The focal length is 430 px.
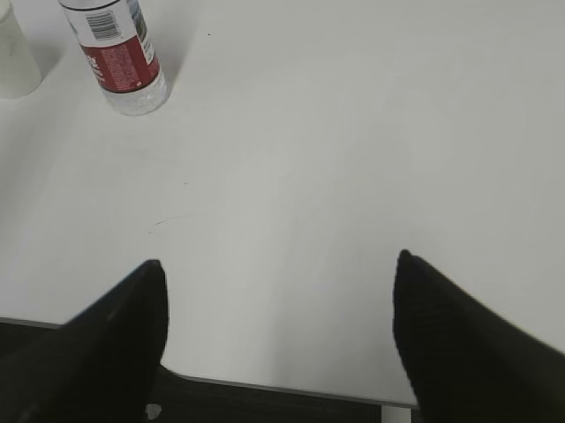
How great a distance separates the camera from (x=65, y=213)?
1.251 ft

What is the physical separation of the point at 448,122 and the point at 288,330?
0.854 feet

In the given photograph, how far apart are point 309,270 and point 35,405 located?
0.953 feet

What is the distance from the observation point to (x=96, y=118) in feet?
1.47

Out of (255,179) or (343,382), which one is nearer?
(343,382)

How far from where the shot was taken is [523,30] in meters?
0.51

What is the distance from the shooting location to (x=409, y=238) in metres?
0.36

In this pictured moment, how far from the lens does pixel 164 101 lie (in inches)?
18.10

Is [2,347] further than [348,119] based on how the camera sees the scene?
No

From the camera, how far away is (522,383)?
2.53 inches

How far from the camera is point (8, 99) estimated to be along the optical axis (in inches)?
18.42

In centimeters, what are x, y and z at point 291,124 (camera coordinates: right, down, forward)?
(0.7, -7.1, 43.6)

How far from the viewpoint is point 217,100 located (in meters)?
0.46

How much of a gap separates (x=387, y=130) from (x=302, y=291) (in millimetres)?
187

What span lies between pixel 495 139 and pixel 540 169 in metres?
0.05

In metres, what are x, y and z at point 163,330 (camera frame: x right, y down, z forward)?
(-0.032, 0.036, 0.116)

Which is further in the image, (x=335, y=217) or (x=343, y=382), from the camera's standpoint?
(x=335, y=217)

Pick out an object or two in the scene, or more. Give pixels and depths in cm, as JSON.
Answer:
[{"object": "bottle", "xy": [114, 54], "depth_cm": 38.1}]
